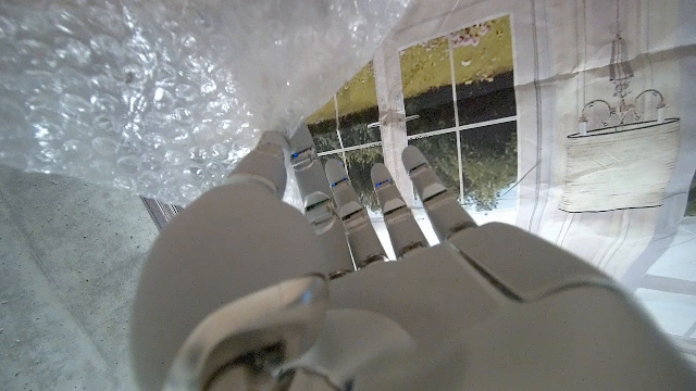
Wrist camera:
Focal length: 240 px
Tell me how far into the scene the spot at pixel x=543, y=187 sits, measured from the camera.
350 mm.
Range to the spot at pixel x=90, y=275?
661 mm.
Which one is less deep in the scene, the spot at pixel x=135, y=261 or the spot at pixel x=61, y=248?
The spot at pixel x=61, y=248.
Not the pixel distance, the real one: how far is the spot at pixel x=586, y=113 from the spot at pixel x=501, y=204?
143 mm.
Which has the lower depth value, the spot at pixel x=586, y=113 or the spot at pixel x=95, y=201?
The spot at pixel x=586, y=113.
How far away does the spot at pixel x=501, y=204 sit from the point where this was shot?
376 mm.
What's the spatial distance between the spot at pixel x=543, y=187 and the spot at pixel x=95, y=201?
1050 mm.
